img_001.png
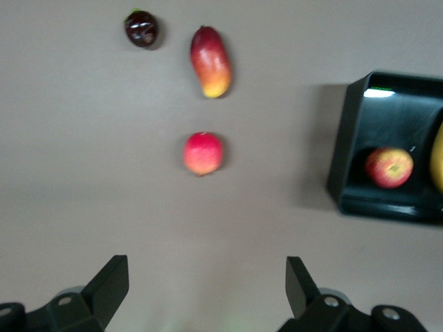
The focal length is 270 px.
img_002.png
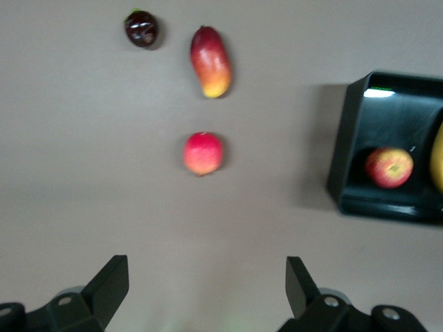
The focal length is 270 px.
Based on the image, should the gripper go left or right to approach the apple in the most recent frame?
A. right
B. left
A
